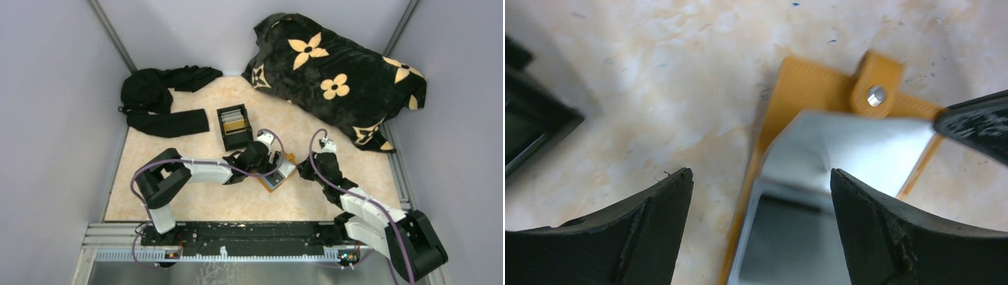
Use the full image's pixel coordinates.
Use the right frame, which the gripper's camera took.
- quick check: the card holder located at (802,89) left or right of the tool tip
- The card holder located at (802,89)? right.
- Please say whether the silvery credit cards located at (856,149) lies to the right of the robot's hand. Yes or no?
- Yes
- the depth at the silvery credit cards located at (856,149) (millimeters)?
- Looks like 142mm.
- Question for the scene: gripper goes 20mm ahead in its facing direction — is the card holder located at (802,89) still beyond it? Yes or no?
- Yes
